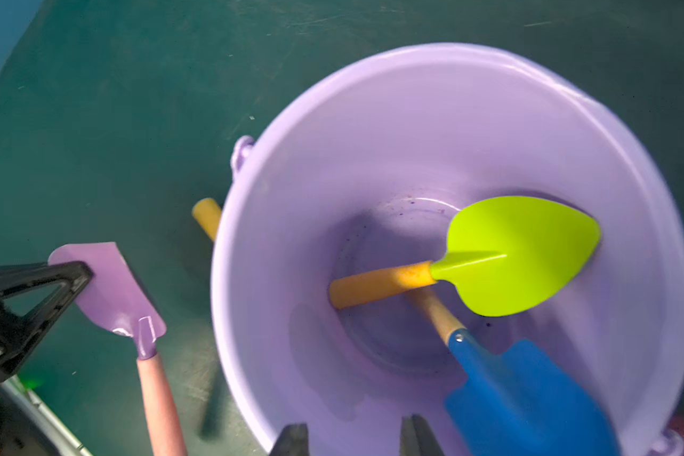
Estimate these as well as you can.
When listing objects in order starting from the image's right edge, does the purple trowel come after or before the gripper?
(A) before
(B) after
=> B
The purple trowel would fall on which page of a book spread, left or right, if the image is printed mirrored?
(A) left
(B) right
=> B
